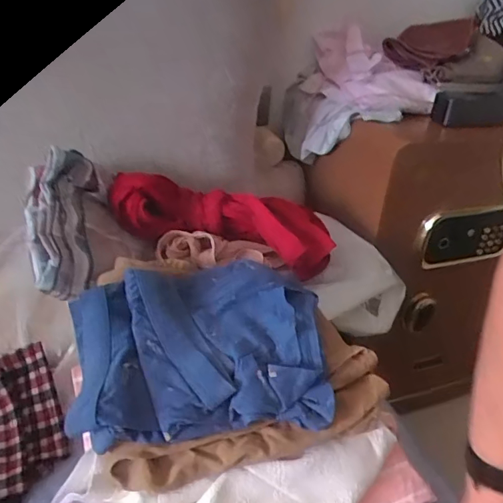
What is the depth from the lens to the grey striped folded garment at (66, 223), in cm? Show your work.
Edges: (65, 150), (53, 297)
Physical span across the line of sight ≈ 19.5 cm
Span in the image = √((65 − 53)² + (297 − 150)²) = 147 px
Focal length ≈ 480 px
Distance from the camera = focal length × physical span ÷ span in the image = 480 × 19.5 ÷ 147 = 63.7 cm
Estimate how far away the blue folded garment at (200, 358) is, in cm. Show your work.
Edges: (64, 422), (333, 391)
Physical span across the line of sight ≈ 29.6 cm
Span in the image = √((333 − 64)² + (422 − 391)²) = 271 px
Distance from the camera = focal length × physical span ÷ span in the image = 480 × 29.6 ÷ 271 = 52.4 cm
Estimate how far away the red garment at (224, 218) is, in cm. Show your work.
Edges: (108, 190), (333, 248)
Physical span across the line of sight ≈ 36.3 cm
Span in the image = √((333 − 108)² + (248 − 190)²) = 232 px
Distance from the camera = focal length × physical span ÷ span in the image = 480 × 36.3 ÷ 232 = 75.1 cm
